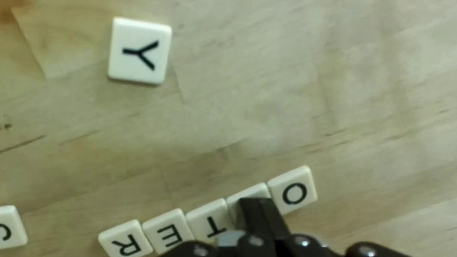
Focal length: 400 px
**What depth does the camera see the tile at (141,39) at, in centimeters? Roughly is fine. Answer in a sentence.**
Along the camera's viewing axis, the tile at (141,39) is 13 cm out.

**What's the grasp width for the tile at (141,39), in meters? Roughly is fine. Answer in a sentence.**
The physical width of the tile at (141,39) comes out to 0.02 m.

